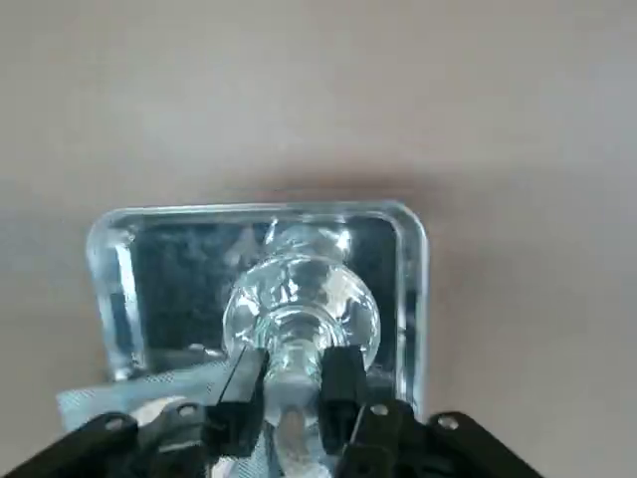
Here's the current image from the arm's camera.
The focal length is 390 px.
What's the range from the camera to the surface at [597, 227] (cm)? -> 25.3 centimetres
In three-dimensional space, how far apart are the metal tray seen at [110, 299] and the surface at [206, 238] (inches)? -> 2.8 inches
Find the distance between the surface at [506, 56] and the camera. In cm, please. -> 22.9 centimetres
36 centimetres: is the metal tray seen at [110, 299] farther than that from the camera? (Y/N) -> N
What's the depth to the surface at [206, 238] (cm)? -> 25.1 centimetres
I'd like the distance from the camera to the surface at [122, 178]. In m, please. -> 0.243 metres
